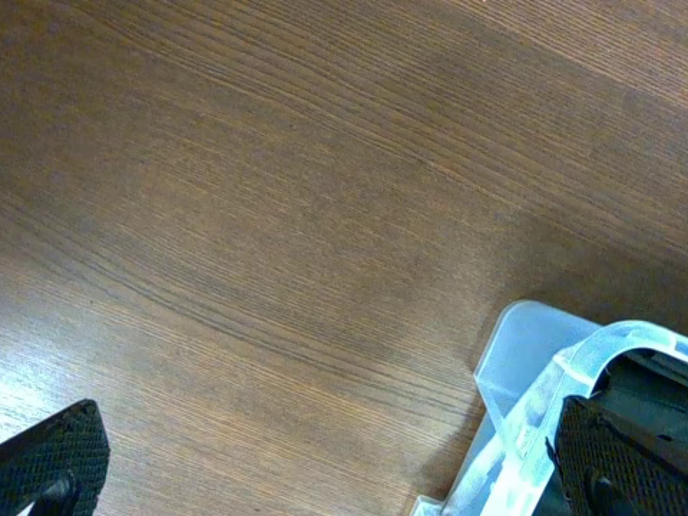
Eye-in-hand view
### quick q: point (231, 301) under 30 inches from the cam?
yep

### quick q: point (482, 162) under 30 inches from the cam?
yep

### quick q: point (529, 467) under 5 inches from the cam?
nope

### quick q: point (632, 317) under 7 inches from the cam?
nope

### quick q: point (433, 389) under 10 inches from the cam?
nope

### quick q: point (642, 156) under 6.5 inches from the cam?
nope

